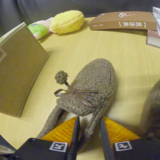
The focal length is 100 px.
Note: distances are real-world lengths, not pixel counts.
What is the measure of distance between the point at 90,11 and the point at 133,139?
2.586 ft

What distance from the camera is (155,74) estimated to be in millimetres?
180

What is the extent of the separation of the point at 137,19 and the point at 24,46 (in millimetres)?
375

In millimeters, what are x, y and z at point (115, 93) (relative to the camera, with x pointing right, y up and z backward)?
(75, -33, -194)

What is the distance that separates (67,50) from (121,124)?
30.5 cm

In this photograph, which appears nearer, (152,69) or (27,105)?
(152,69)

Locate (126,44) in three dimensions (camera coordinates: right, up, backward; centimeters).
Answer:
(14.1, 12.8, -26.0)

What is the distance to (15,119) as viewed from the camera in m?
0.245

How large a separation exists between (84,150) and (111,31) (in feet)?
1.431

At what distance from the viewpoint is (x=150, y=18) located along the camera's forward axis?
0.205 m

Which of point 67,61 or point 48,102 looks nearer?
point 48,102

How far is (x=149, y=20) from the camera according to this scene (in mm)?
197

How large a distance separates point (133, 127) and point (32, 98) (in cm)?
27.6

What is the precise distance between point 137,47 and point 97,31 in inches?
7.26

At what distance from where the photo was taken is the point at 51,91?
0.840 ft

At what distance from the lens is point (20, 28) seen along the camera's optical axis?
202mm

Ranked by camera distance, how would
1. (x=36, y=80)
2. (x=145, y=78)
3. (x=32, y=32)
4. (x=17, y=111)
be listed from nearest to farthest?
(x=145, y=78) → (x=17, y=111) → (x=36, y=80) → (x=32, y=32)

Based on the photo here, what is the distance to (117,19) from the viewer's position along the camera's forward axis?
269mm

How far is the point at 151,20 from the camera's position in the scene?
0.632 feet

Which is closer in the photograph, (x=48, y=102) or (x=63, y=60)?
(x=48, y=102)

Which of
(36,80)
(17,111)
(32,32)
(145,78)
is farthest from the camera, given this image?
(32,32)

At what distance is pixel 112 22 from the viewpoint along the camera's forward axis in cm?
28.3

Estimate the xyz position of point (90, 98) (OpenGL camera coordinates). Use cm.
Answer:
(1.4, -2.8, -12.7)
